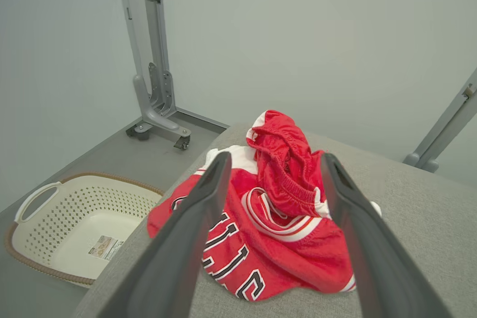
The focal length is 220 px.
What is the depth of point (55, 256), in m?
0.522
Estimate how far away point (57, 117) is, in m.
0.598
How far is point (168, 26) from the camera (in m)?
0.794
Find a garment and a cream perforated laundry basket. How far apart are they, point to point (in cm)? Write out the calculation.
Garment: at (277, 218), depth ~ 27.2 cm
Cream perforated laundry basket: at (73, 222), depth ~ 58.8 cm
Gap in the image plane ~ 56.0 cm
Depth gap = 58.8 - 27.2 = 31.6 cm
Total distance = sqrt(gap in the image plane**2 + depth gap**2) = sqrt(56.0**2 + 31.6**2) = 64.3 cm
